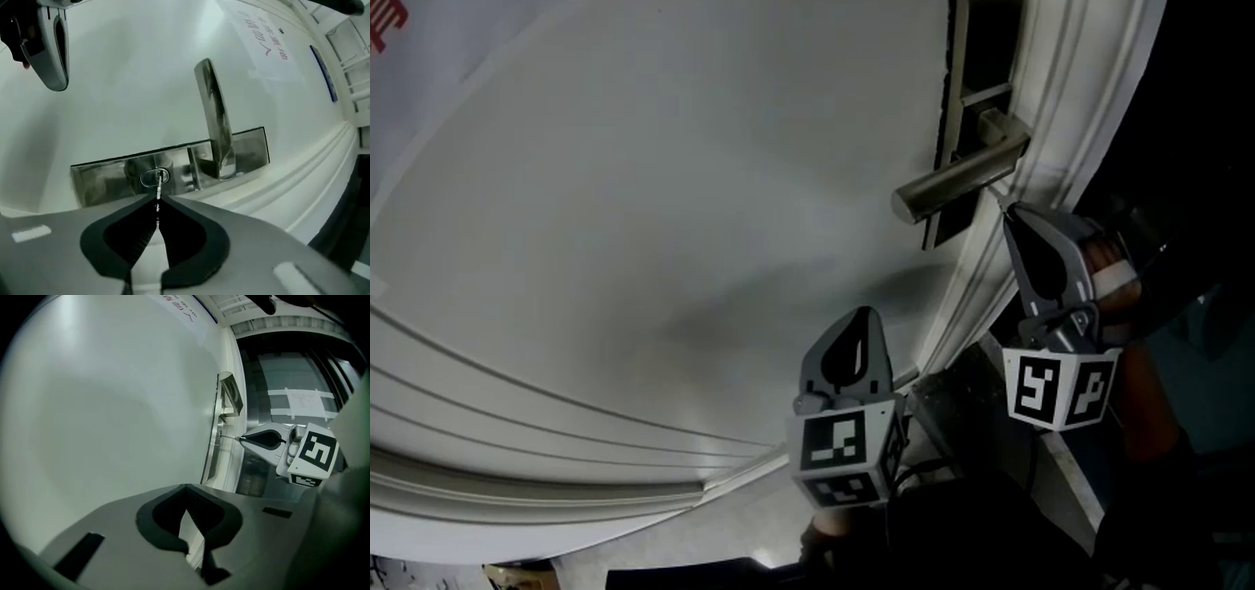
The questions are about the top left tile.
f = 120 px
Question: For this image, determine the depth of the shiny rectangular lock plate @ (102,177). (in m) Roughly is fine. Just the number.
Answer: 0.14

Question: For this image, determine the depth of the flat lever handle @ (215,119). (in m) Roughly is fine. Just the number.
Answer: 0.12

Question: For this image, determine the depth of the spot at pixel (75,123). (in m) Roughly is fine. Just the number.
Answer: 0.14

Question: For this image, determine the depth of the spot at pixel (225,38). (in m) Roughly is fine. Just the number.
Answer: 0.20

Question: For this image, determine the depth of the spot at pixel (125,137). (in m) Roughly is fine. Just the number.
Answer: 0.16

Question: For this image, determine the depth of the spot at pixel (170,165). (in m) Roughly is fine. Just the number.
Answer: 0.16

